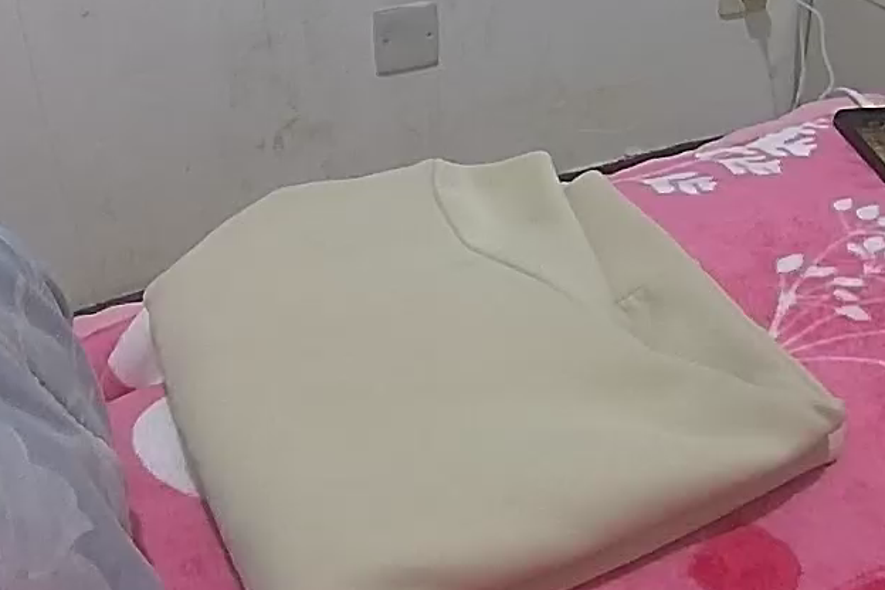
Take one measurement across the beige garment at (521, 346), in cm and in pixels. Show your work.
True span ≈ 25.3 cm
Edges: (200, 488), (700, 268)
Span in the image = √((700 − 200)² + (488 − 268)²) = 546 px
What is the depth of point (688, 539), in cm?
45.6
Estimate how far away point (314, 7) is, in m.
1.222
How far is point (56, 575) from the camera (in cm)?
27.5
